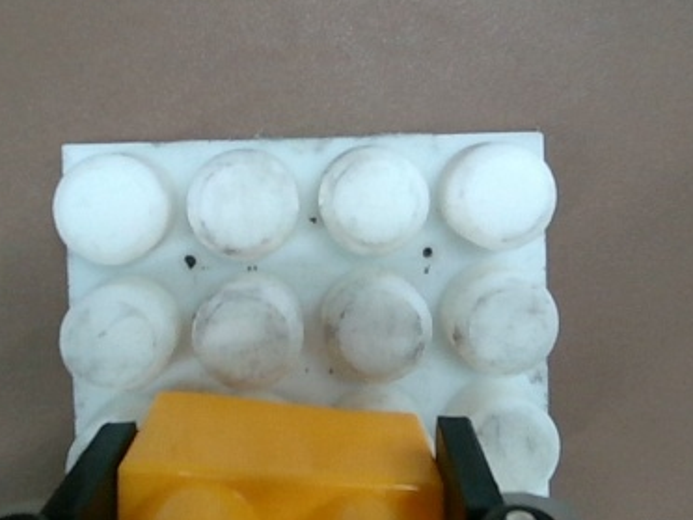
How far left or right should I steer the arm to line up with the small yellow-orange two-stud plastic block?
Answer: 0.003m to the left
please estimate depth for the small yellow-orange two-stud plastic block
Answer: 0.135m
